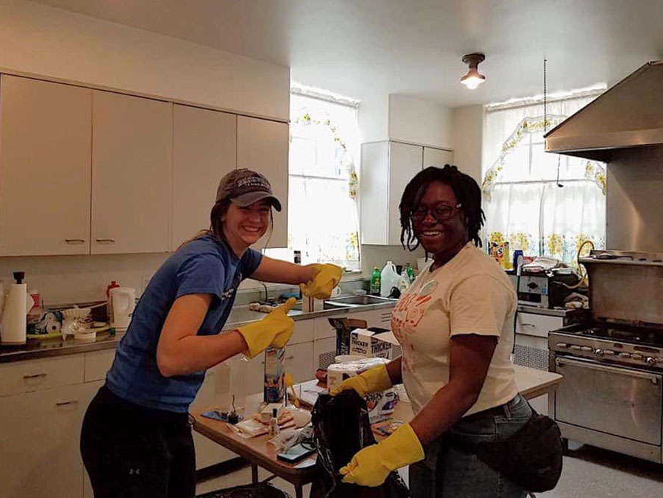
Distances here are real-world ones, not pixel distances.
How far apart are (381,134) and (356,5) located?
1.99m

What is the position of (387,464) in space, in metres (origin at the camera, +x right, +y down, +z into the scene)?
(0.14, 0.54, 1.41)

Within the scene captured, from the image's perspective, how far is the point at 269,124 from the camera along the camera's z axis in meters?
3.95

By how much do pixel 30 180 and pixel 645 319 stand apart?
393 cm

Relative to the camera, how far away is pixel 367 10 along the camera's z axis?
299 centimetres

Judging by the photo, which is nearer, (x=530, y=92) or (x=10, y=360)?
(x=10, y=360)

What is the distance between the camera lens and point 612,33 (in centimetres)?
329

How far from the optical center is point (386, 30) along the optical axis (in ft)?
10.8

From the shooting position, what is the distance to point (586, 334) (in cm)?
371

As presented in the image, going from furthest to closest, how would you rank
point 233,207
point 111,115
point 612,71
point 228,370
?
1. point 612,71
2. point 111,115
3. point 228,370
4. point 233,207

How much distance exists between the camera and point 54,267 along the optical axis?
3295 millimetres

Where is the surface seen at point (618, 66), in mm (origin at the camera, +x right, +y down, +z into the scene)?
(2012, -1276, 3942)

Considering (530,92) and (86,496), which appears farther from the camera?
(530,92)

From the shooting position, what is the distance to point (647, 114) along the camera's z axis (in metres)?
3.43

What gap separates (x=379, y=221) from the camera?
16.3ft

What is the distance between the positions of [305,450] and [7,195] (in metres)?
2.11

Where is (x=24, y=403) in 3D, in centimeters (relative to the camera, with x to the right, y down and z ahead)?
(-145, 73, 271)

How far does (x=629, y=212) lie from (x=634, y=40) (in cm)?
124

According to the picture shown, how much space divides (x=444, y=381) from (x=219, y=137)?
2586 millimetres

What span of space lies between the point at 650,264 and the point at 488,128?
2.05m

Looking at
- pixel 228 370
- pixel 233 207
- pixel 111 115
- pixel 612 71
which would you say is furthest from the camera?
pixel 612 71

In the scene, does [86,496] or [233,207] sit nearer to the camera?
[233,207]

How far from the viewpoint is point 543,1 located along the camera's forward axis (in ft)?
9.31
